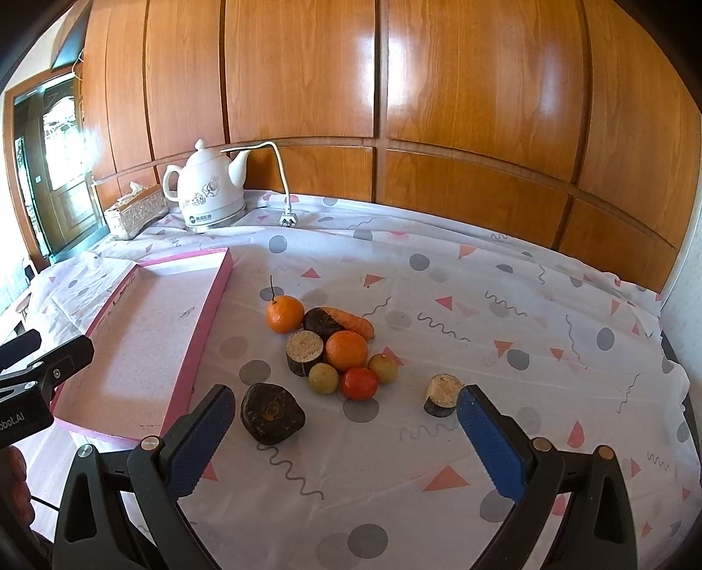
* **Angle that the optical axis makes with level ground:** 36°
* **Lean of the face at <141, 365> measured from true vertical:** 88°
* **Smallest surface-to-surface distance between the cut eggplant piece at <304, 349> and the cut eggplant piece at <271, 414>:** 3.2 cm
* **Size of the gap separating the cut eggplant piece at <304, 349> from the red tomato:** 2.6 cm
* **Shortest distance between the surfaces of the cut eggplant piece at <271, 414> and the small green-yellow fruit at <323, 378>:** 2.5 cm
